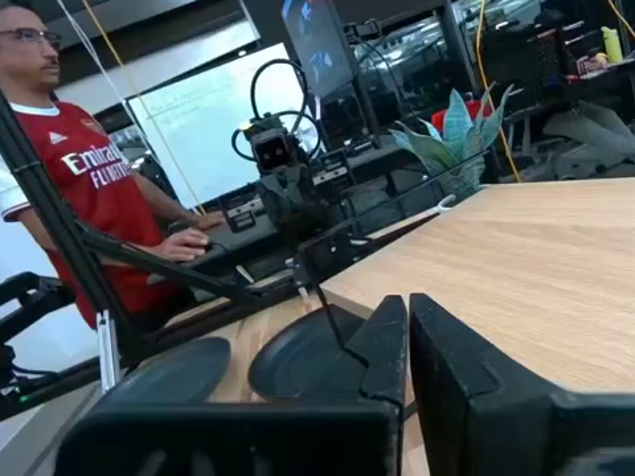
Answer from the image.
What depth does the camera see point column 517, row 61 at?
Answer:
Maybe 221 centimeters.
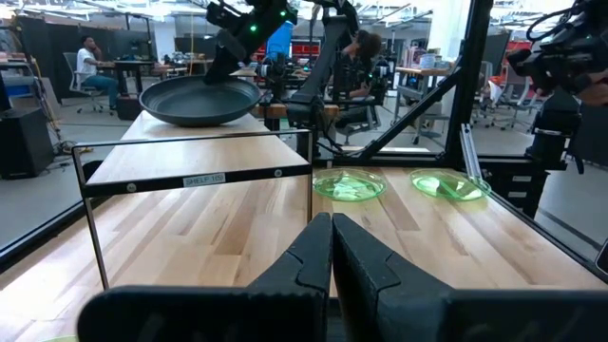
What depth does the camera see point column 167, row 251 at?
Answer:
Maybe 41 centimeters.
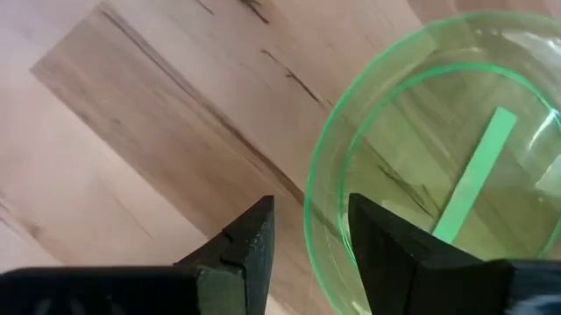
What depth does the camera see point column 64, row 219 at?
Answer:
Maybe 12 centimeters.
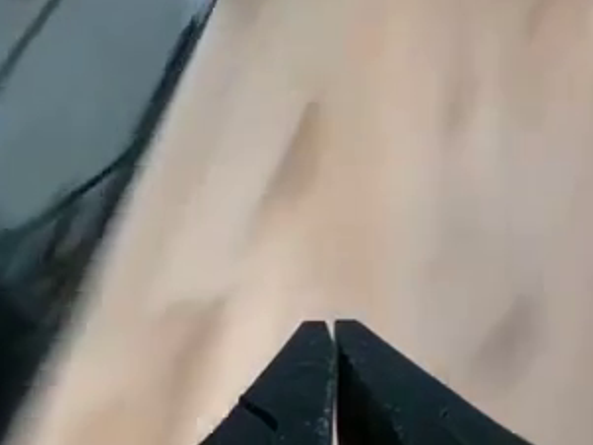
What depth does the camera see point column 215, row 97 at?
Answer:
Maybe 51 centimeters.
